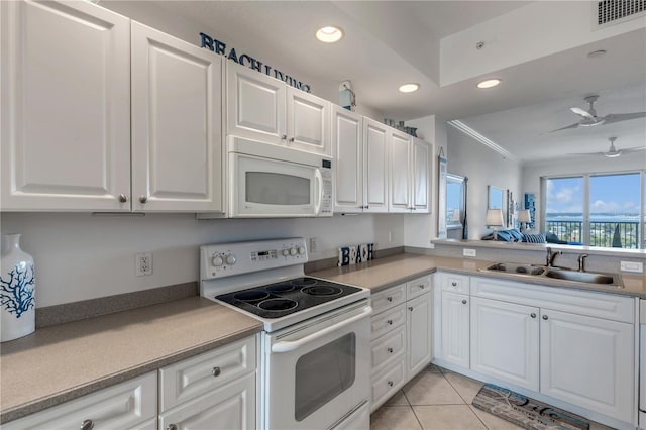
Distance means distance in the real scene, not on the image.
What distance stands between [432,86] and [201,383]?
2.55 meters

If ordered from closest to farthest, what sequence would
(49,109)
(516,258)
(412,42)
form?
(49,109) → (412,42) → (516,258)

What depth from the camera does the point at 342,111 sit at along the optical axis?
217cm

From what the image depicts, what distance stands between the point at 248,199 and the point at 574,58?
2.30m

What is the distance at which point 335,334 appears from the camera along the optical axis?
1540 millimetres

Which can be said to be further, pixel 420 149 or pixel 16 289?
pixel 420 149

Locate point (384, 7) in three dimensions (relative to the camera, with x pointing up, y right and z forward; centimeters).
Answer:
(128, 38, 187)

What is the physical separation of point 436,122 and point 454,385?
2505 mm

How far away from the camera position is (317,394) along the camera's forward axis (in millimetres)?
1495

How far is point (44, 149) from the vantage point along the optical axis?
3.28 ft

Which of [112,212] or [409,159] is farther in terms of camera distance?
[409,159]

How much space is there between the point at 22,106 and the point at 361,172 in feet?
6.11

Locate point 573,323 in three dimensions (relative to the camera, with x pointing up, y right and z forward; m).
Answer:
(-0.71, 1.63, 1.98)

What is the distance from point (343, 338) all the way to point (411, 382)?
1218mm

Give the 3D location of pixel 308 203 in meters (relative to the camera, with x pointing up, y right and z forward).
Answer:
(0.07, -0.09, 1.83)

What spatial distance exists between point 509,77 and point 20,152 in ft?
9.38

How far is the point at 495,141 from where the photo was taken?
5.49 meters

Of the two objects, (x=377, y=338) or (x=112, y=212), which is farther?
(x=377, y=338)

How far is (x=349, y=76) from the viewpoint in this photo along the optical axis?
2332 millimetres

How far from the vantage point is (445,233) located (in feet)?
11.4

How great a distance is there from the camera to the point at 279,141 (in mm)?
1733

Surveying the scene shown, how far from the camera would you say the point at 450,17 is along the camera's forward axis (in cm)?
223

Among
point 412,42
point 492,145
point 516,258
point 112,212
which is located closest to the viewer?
point 112,212
